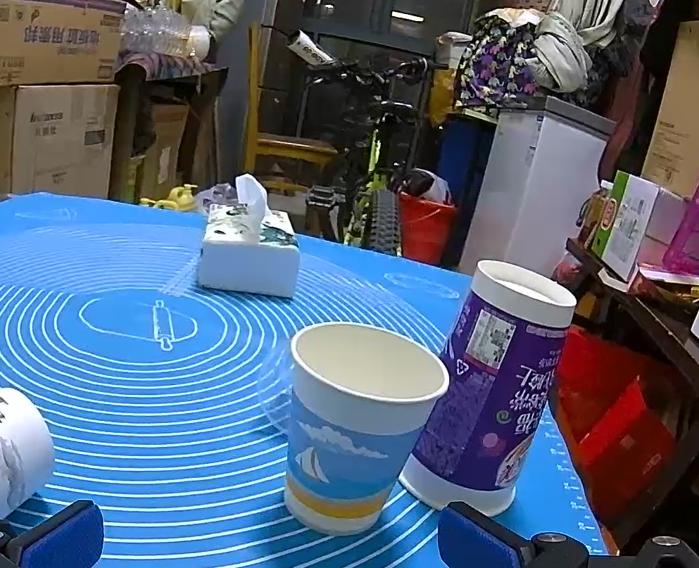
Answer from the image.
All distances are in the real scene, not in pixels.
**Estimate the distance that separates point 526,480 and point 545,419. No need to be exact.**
9 cm

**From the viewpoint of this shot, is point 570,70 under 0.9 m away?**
No

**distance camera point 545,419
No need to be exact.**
39 cm

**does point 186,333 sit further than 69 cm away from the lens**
No

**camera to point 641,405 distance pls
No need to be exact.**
73 cm

